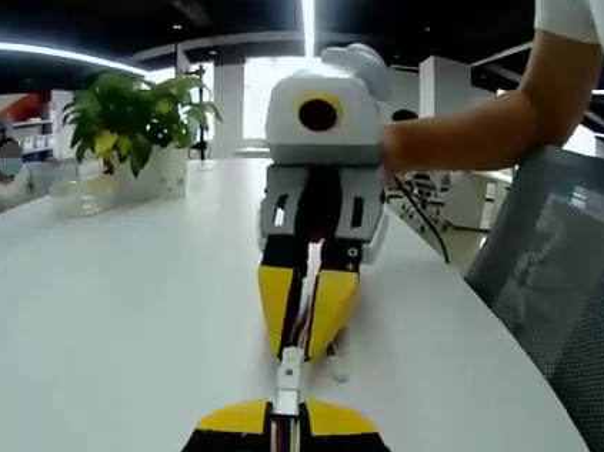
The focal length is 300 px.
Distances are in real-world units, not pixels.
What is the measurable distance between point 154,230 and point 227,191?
0.31m

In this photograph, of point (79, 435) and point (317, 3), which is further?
point (317, 3)

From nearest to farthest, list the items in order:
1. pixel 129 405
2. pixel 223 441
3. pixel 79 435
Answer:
pixel 223 441 < pixel 79 435 < pixel 129 405

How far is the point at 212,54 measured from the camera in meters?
5.13

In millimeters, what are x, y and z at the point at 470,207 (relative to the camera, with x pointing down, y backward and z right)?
(-295, -3487, 2184)

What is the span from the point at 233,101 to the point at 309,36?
2.00 metres

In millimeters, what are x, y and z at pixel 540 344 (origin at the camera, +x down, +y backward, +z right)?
(90, -178, 202)

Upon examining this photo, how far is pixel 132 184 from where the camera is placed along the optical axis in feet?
1.94

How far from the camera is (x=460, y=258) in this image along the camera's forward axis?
102.77 inches

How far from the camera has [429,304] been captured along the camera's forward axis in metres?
0.24

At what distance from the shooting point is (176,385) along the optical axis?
142 millimetres

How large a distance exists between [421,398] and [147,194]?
0.66 meters

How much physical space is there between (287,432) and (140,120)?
647 mm

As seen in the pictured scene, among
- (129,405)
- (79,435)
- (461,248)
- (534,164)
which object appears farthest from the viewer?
(461,248)

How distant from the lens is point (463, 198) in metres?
3.48

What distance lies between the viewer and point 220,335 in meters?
0.19

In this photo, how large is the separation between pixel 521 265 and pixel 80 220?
0.70 meters

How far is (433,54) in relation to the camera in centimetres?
430.1

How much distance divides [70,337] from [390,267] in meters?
0.31

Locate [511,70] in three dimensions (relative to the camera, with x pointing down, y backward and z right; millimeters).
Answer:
(-3030, -4037, 3879)

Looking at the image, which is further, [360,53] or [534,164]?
[534,164]

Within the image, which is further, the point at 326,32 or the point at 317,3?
the point at 326,32

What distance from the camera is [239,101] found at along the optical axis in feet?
17.66
